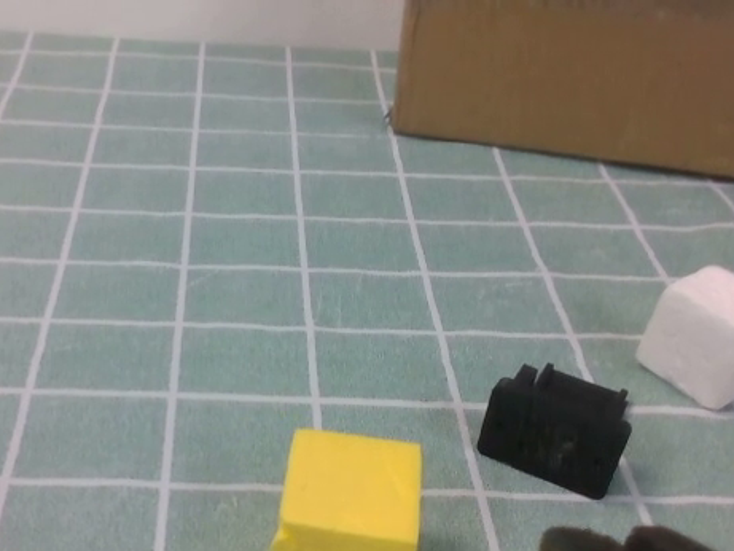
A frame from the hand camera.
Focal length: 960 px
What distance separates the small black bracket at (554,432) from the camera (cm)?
~29.1 cm

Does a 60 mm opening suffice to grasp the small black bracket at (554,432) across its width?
Yes

